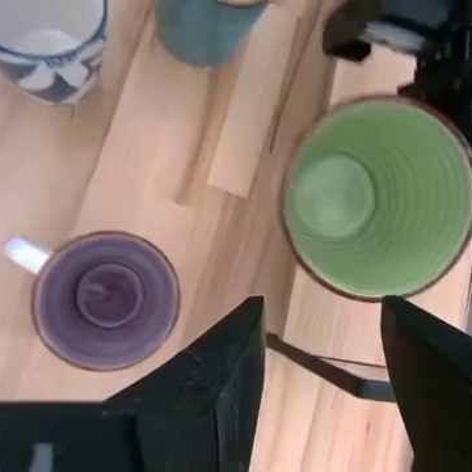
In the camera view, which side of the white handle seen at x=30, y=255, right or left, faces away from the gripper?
Left
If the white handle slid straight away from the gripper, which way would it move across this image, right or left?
Left
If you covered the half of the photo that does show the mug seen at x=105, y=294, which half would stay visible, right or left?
Right
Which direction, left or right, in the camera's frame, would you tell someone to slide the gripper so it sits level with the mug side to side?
Left
